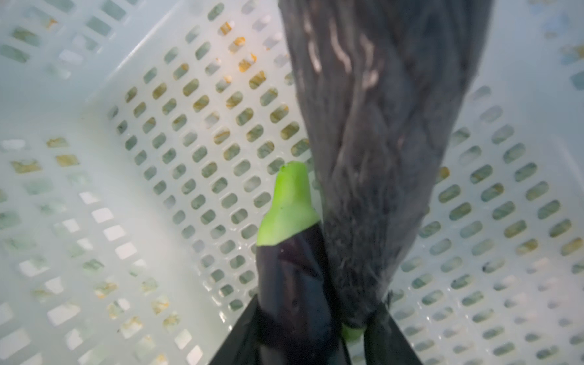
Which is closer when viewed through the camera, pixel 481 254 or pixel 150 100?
pixel 481 254

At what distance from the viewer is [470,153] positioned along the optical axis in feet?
0.320

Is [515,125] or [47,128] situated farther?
[47,128]

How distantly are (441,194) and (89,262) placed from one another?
16.5cm

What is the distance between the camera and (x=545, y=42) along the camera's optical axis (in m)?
0.082

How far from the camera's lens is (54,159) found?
11.1 centimetres

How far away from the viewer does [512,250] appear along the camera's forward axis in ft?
0.326

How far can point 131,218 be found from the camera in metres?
0.127

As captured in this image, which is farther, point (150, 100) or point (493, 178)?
point (150, 100)

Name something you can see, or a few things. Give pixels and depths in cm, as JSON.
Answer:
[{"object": "eggplant", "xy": [292, 270], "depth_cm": 7.2}]

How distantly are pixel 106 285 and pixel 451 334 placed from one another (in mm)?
169

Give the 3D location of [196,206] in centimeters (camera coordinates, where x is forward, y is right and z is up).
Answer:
(12.6, -5.2, -1.2)

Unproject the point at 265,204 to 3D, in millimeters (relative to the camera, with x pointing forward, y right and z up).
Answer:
(119, -13, -11)

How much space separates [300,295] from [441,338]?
0.095m

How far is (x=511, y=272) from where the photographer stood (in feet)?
0.330

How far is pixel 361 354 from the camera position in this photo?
3.74 inches

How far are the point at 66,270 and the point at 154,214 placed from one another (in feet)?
0.133

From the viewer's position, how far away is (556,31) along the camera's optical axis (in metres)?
0.079
